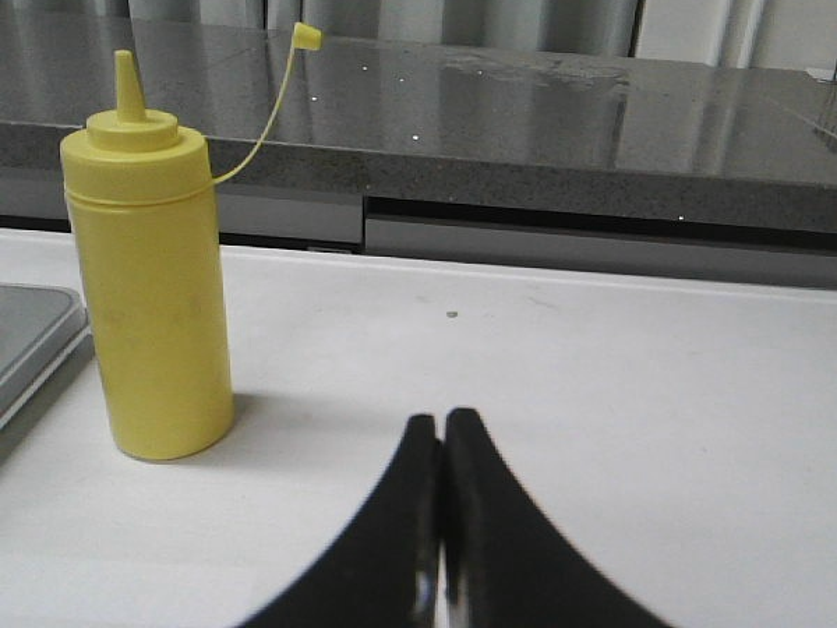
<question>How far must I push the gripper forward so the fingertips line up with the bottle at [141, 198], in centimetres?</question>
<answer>I'd say 18.8 cm.</answer>
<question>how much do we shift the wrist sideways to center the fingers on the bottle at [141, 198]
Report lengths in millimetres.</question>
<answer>Estimate: 132 mm to the left.</answer>
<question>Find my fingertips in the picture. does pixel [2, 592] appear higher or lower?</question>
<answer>In the picture, pixel [2, 592] appears lower than the fingertips.</answer>
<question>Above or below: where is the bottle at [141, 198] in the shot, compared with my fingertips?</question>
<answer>In the shot, the bottle at [141, 198] is above the fingertips.</answer>
